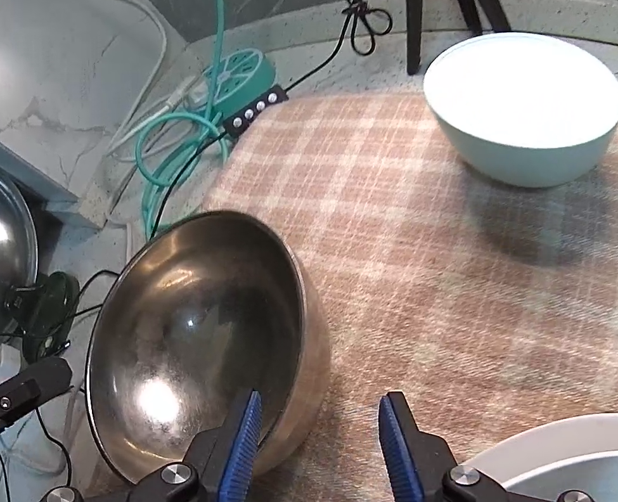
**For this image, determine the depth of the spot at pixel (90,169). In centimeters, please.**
around 45.1 centimeters

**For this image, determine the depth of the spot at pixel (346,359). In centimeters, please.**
around 20.5 centimeters

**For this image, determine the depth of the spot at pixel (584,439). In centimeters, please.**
around 11.3 centimeters

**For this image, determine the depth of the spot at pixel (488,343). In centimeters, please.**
around 17.5 centimeters

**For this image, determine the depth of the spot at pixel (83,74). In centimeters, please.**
around 41.1 centimeters

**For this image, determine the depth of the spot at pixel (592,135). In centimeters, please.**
around 13.7 centimeters

